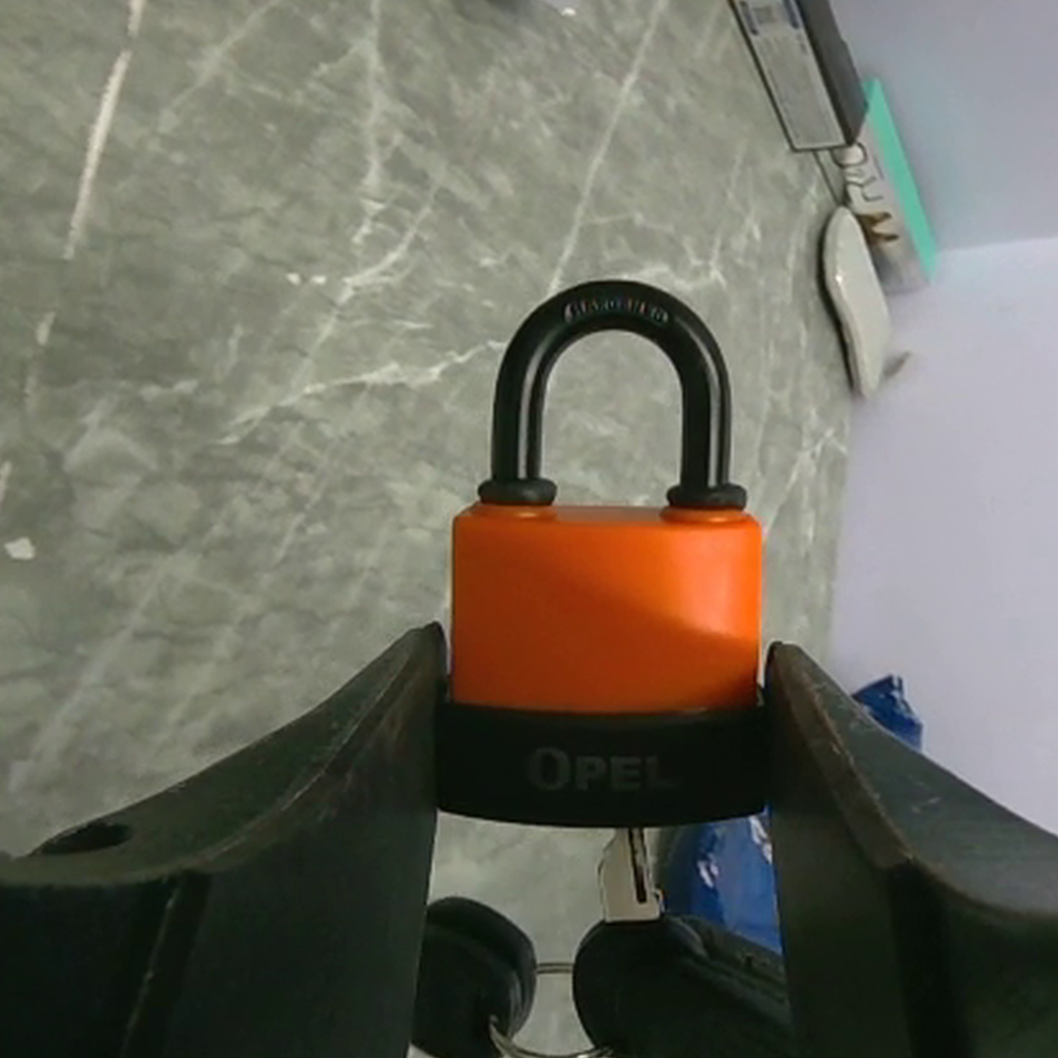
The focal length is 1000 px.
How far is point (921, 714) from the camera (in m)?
0.756
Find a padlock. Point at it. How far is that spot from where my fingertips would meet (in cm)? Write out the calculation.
Where the fingertips would meet: at (616, 662), depth ≈ 14.9 cm
Padlock: at (604, 624), depth ≈ 12.8 cm
Forward = object depth - fingertip depth = 12.8 - 14.9 = -2.1 cm
Right of the fingertips ≈ -0.1 cm
Down from the fingertips ≈ -0.7 cm
Distance = sqrt(forward^2 + right^2 + down^2) = sqrt((-2.1)^2 + (-0.1)^2 + (-0.7)^2) = 2.2 cm
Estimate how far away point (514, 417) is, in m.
0.136
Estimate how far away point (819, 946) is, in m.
0.093
